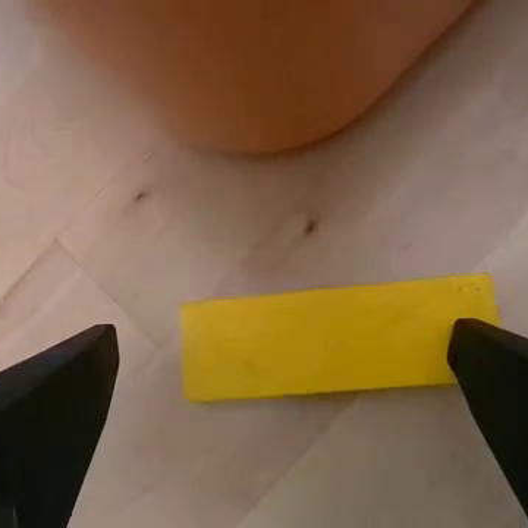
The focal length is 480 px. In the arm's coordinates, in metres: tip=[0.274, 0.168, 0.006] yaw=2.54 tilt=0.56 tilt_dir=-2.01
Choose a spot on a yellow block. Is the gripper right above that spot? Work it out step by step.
Yellow block: pixel (358, 338)
Going straight down, the gripper lands at: (284, 352)
Gap right in the picture ≈ 0.017 m
Gap up in the picture ≈ 0.003 m
Picture right, in the arm's axes = (cos(yaw), sin(yaw)) = (cos(2.54), sin(2.54)) = (-0.824, 0.566)
Picture up, in the arm's axes = (-sin(yaw), cos(yaw)) = (-0.566, -0.824)
Move = gap right * picture right + gap up * picture up = 0.017 * (-0.824, 0.566) + 0.003 * (-0.566, -0.824) = (-0.016, 0.007) m
Goal = tip + move = (0.274, 0.168) + (-0.016, 0.007) = (0.258, 0.175) m
Distance to move = sqrt((-0.016)^2 + 0.007^2) = 0.017 m
Lined up (within 0.02 m)? 0.017 < 0.02, so yes
